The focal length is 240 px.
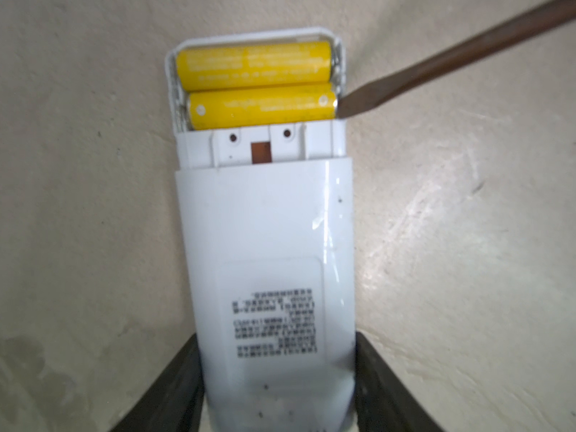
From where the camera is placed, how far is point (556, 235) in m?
0.09

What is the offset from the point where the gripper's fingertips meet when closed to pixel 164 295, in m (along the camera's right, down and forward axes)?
(-0.044, -0.018, 0.000)

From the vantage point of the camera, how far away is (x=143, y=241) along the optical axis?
91mm

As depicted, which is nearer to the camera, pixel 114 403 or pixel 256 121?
pixel 256 121

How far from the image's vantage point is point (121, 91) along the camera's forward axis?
0.259ft

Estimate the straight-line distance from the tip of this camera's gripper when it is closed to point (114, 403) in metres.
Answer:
0.08

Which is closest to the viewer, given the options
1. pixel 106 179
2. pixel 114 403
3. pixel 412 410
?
pixel 412 410

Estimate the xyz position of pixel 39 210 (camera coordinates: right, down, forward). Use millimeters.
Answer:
(-96, -2, 88)

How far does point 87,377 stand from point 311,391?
0.329ft

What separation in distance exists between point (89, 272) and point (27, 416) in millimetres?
81

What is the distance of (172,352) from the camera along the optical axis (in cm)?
10.1

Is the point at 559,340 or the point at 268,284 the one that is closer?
the point at 268,284

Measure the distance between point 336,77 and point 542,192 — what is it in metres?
0.08

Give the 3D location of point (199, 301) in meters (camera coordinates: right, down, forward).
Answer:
(-0.028, 0.025, 0.074)

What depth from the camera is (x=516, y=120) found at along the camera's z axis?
0.08 m

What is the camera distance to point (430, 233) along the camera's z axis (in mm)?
89

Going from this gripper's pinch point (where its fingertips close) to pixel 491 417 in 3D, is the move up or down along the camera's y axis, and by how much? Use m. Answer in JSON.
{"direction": "down", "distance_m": 0.028}

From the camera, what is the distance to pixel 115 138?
0.08 meters

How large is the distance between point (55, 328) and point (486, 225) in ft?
0.57

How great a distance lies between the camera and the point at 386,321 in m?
0.10

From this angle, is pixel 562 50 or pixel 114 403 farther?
pixel 114 403

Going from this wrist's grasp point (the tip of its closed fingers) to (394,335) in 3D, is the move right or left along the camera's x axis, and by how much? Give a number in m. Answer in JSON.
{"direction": "right", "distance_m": 0.047}

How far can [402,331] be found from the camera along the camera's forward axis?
98 mm

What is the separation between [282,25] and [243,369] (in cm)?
10.3

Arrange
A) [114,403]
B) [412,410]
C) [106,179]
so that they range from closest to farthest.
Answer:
[412,410] → [106,179] → [114,403]

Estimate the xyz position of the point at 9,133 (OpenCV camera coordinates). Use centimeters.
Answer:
(-10.2, -2.8, 8.2)
